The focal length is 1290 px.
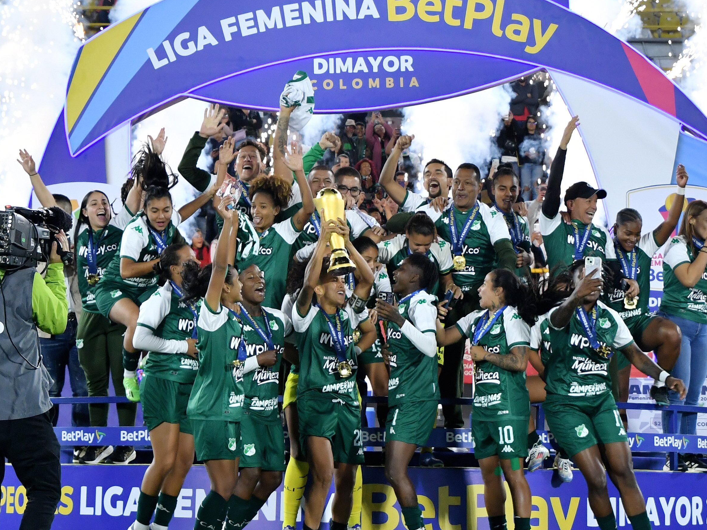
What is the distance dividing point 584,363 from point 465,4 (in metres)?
3.86

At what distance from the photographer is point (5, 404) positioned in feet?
18.9

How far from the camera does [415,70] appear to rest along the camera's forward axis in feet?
35.8

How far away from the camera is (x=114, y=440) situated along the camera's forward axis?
8942mm

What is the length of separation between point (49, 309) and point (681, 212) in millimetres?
5703

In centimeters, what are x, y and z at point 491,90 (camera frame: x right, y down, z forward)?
(246, -312, 2296)

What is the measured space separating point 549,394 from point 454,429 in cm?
100

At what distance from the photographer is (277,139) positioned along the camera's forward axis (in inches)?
326

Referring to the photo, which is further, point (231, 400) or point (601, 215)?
point (601, 215)

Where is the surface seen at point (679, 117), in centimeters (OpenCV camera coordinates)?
(270, -122, 1057)

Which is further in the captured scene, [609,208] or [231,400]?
[609,208]

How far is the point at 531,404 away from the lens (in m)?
8.89

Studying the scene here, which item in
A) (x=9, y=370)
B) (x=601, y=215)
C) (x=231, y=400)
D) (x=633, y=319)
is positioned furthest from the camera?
(x=601, y=215)

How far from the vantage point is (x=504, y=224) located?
8.82 metres

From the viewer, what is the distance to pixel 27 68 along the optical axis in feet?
70.9

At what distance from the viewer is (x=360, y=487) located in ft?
28.4

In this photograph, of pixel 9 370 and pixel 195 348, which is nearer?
pixel 9 370

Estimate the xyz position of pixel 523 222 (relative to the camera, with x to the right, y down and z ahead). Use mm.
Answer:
(1225, -307, 9283)

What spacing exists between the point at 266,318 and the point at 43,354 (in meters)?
2.87

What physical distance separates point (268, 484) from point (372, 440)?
1.12m

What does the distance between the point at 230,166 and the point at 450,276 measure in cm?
808

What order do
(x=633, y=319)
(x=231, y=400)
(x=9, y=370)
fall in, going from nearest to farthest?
1. (x=9, y=370)
2. (x=231, y=400)
3. (x=633, y=319)

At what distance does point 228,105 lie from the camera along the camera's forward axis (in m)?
10.9
